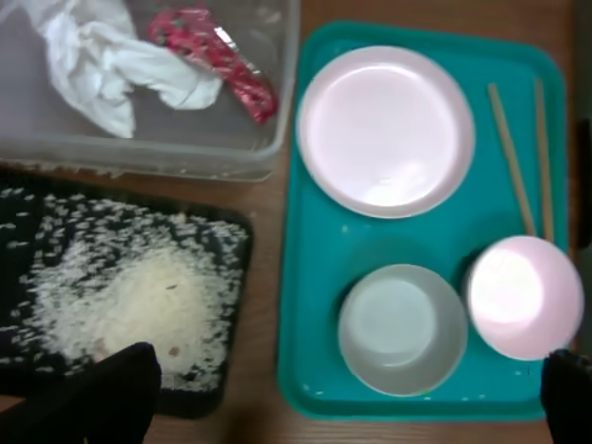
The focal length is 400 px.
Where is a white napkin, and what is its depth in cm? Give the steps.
Pixel: (100, 61)
Edge pixels: (69, 104), (133, 24)
Size in the image = √((133 − 69)² + (104 − 24)²) = 102 px
Actual size ≈ 9.5 cm
Distance = focal length × actual size / size in the image = 400 × 9.5 / 102 = 37.3 cm
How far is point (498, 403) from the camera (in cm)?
42.0
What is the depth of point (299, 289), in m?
0.405
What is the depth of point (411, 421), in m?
0.399
